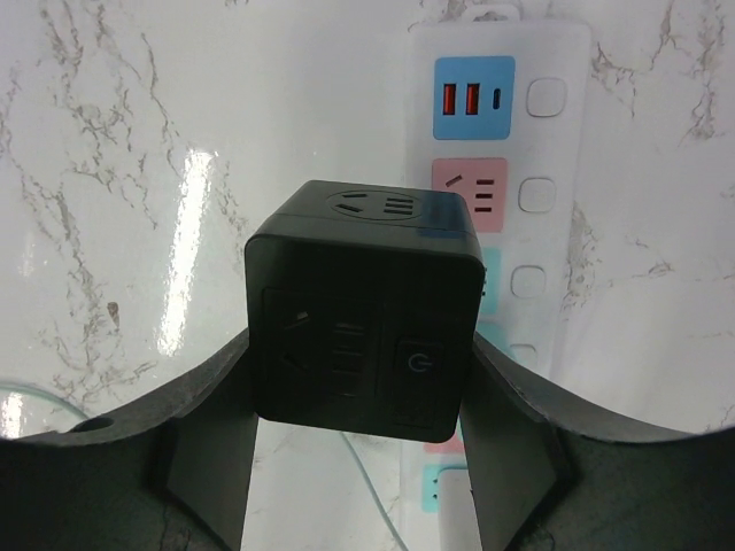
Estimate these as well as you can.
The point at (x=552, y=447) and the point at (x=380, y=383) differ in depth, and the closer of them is the point at (x=552, y=447).
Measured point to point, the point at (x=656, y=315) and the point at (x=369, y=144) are 186 mm apart.
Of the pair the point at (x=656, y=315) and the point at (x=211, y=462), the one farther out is the point at (x=656, y=315).
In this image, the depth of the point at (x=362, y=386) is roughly 122 mm.
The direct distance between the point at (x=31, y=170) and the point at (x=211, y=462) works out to 234 mm.
